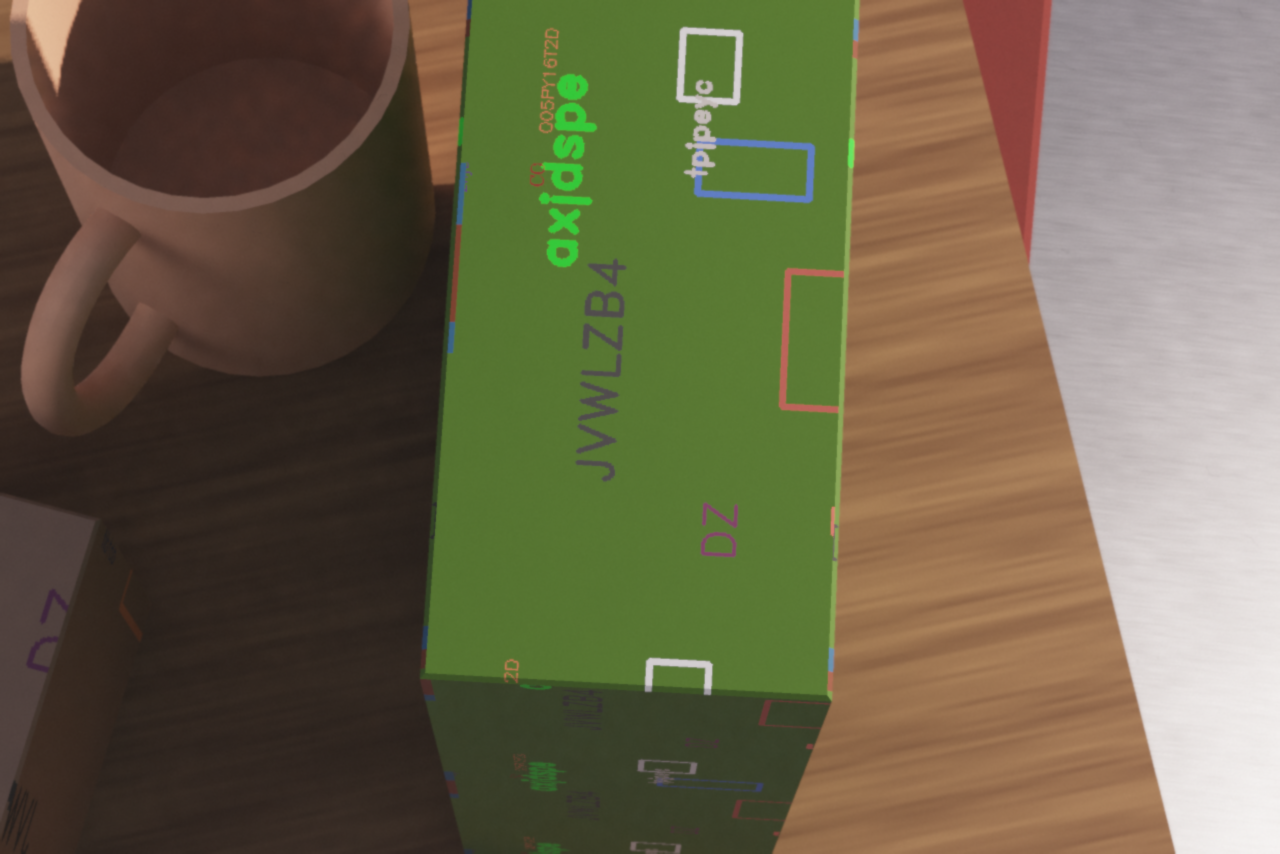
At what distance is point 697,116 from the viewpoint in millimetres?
551

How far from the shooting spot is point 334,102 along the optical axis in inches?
29.98

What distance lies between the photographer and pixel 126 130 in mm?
757

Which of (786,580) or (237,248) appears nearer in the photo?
(786,580)

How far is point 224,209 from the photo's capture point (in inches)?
25.20

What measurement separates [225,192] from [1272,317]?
2.882ft

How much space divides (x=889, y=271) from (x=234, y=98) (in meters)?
0.150

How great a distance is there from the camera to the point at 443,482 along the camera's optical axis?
1.754 feet

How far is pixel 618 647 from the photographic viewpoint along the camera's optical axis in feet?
1.733

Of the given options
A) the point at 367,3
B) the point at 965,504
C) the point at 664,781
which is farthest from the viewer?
the point at 965,504

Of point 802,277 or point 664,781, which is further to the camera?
point 664,781

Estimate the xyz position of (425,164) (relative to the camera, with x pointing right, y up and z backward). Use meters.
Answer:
(-0.045, 0.055, -0.719)

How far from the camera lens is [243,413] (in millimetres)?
747

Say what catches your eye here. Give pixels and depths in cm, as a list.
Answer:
- mug (222, 136): 75.9 cm

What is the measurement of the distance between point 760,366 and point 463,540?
54mm

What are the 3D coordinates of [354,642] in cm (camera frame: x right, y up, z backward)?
(-6.1, -4.6, -73.5)

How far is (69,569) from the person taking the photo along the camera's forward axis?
25.79 inches

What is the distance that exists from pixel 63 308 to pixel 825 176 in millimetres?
175
